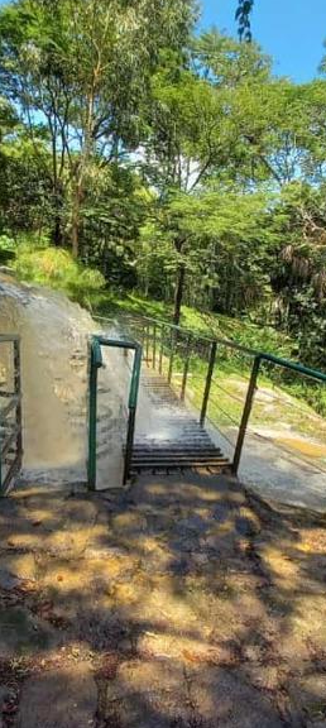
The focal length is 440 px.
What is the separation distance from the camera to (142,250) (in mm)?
14084

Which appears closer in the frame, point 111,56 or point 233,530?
point 233,530

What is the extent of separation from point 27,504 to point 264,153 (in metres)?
12.6

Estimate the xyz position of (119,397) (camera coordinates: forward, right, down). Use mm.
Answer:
(3330, -325, 256)

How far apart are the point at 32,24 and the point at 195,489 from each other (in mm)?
12372

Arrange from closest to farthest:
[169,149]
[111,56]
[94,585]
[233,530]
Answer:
[94,585] → [233,530] → [111,56] → [169,149]

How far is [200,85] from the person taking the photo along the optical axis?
10856 millimetres

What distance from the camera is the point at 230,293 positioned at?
49.4ft

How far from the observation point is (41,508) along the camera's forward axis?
2.35m

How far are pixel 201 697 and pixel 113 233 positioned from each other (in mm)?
14723

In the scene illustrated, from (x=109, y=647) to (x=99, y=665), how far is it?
0.27 feet

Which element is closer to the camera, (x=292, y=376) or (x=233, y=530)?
(x=233, y=530)

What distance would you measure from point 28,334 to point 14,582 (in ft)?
7.80

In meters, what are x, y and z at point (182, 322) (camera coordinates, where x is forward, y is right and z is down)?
(12.63, 0.56, -1.15)

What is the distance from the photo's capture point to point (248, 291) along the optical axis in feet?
47.9

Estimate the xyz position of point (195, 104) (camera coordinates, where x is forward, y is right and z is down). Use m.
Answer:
(10.98, 0.79, -6.27)

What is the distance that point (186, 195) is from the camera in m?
10.9

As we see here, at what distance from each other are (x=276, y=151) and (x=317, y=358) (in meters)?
5.89

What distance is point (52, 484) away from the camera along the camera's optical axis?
3.17m

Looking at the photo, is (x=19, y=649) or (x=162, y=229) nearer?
(x=19, y=649)

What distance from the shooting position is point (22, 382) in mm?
3695

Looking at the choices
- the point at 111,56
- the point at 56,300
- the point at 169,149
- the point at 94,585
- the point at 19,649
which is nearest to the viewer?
the point at 19,649

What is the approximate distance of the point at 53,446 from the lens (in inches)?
150
